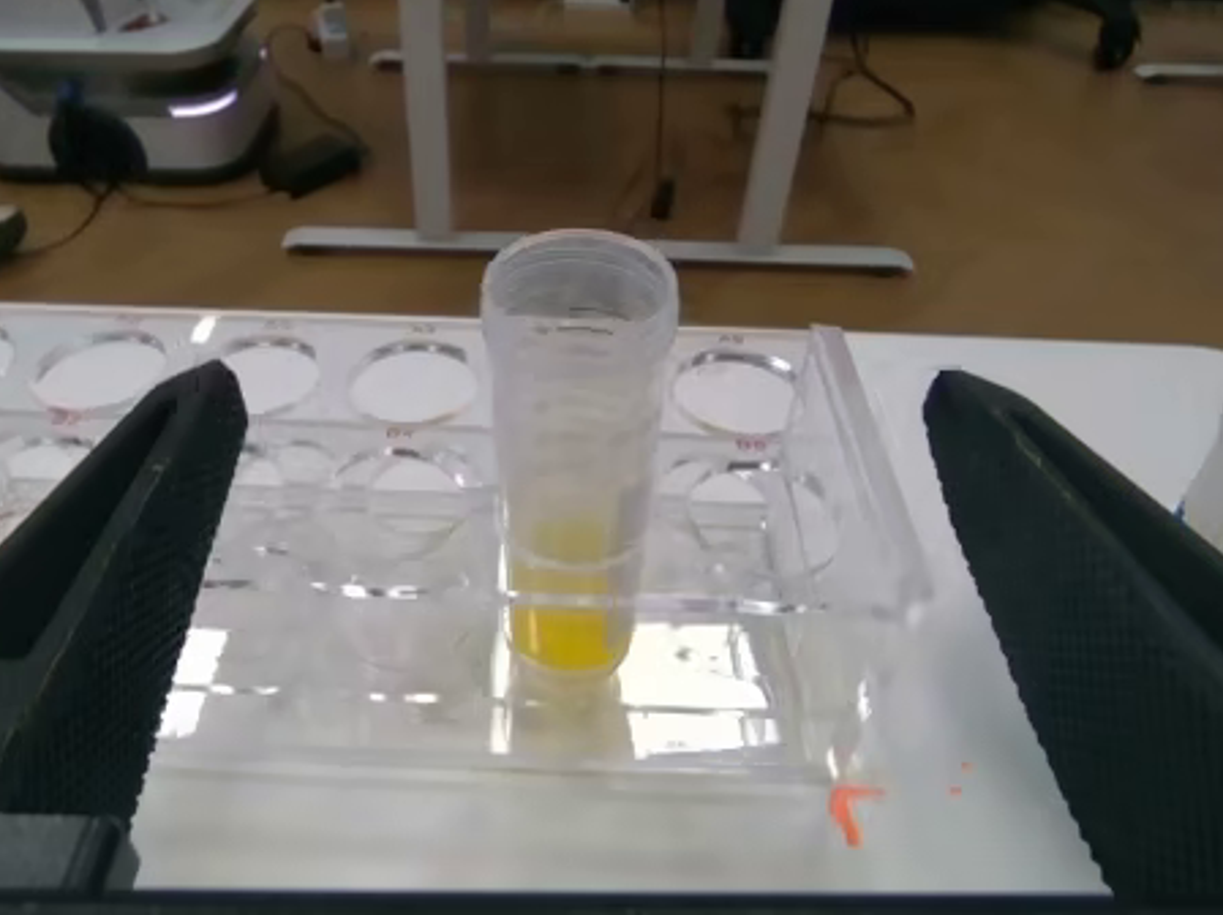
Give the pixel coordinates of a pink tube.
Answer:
I can't see the pink tube here.
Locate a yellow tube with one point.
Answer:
(576, 453)
